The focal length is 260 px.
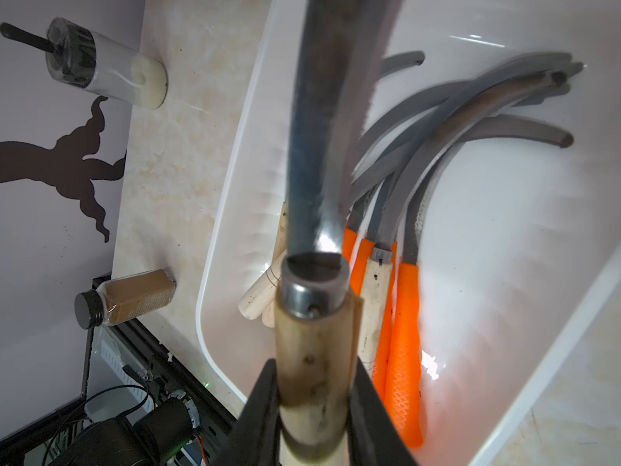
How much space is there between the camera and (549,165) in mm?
174

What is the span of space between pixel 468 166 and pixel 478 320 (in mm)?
114

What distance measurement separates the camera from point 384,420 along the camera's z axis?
0.065 metres

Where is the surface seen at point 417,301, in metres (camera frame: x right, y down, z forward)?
(0.093, 0.056, 0.228)

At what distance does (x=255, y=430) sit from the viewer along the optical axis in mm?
61

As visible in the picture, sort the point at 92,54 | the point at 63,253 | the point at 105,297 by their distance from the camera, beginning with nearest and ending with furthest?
the point at 92,54, the point at 105,297, the point at 63,253

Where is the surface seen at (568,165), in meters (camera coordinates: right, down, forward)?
(0.169, -0.041, 0.167)

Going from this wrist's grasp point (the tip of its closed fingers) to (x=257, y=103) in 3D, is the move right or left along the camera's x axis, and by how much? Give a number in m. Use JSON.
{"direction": "left", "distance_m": 0.046}

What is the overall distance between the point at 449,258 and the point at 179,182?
0.357 m

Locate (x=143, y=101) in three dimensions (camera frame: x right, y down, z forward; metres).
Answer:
(-0.228, -0.168, 0.355)

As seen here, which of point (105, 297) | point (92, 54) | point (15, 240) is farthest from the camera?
point (15, 240)

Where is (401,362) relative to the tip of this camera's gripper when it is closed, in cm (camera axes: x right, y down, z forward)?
(7.8, 5.7, 13.3)

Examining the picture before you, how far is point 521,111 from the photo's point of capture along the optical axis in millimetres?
180

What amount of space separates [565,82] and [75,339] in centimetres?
80.9

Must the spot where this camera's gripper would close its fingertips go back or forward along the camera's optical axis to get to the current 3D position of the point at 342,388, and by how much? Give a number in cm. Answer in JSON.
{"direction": "back", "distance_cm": 1.7}

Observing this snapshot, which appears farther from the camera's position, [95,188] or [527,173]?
[95,188]

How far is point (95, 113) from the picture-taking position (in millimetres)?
431

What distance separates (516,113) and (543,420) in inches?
8.43

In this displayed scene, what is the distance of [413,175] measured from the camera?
201 millimetres

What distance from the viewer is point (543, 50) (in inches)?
6.58

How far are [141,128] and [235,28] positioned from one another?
0.222 metres

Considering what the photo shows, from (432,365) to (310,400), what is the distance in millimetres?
197

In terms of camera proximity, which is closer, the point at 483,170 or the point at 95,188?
the point at 483,170

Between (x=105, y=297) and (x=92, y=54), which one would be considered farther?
(x=105, y=297)

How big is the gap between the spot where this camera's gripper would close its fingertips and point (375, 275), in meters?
0.127

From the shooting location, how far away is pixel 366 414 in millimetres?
68

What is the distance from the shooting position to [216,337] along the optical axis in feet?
0.898
